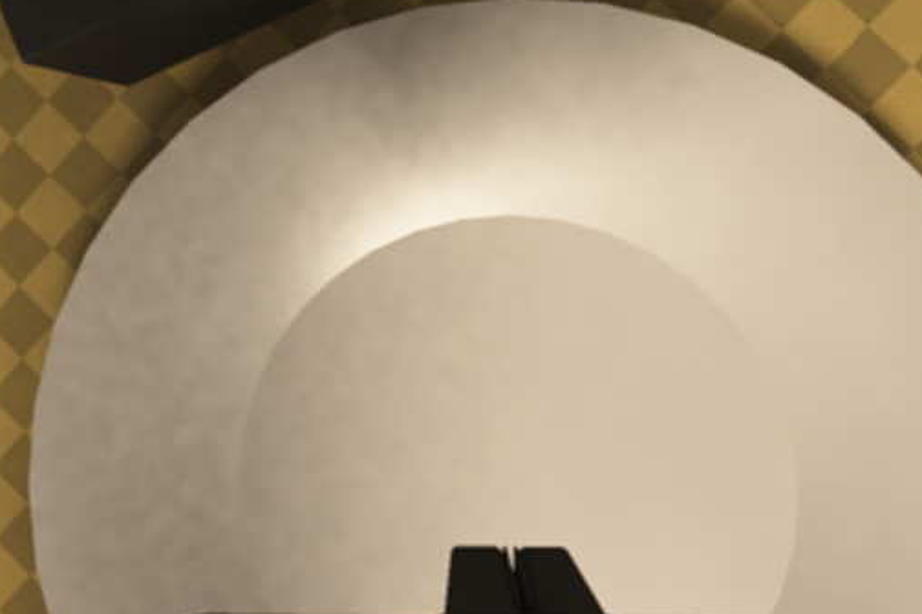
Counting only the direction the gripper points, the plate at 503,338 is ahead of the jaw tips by 3.8in.
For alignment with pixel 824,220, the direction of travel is right.
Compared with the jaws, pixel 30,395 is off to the left.
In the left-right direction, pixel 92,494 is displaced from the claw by 3.4in left.
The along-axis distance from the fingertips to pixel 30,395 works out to 4.4in.
